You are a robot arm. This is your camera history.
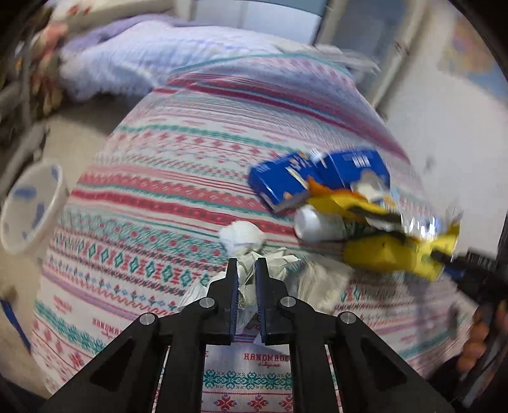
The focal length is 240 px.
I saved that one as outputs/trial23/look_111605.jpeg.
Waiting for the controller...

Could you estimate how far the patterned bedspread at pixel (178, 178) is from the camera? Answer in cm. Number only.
22.6
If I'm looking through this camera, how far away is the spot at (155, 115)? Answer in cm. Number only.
29.2
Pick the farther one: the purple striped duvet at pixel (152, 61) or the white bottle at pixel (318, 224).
purple striped duvet
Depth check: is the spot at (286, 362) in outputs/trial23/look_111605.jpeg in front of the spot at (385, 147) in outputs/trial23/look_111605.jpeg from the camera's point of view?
yes
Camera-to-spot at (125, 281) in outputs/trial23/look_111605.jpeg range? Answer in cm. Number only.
15.2
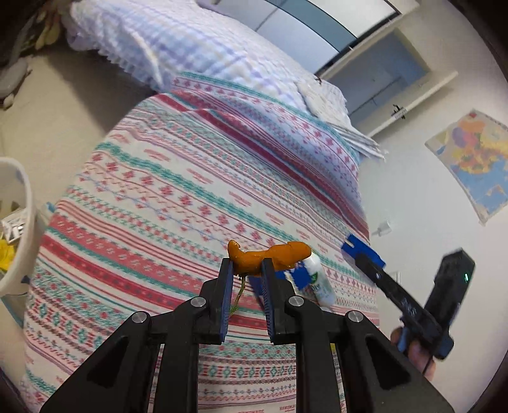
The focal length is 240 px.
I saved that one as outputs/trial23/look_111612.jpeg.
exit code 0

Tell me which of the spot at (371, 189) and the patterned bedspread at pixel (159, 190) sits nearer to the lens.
patterned bedspread at pixel (159, 190)
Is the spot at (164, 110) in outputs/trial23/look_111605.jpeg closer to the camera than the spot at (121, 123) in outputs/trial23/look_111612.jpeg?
no
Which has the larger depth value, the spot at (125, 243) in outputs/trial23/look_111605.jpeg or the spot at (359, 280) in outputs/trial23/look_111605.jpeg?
spot at (359, 280) in outputs/trial23/look_111605.jpeg
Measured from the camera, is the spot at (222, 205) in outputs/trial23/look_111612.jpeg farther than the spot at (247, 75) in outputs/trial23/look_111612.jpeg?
no
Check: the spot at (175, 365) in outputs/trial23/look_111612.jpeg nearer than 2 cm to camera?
no
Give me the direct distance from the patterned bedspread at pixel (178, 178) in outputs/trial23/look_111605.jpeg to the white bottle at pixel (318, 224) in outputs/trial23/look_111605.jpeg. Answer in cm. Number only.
16.8
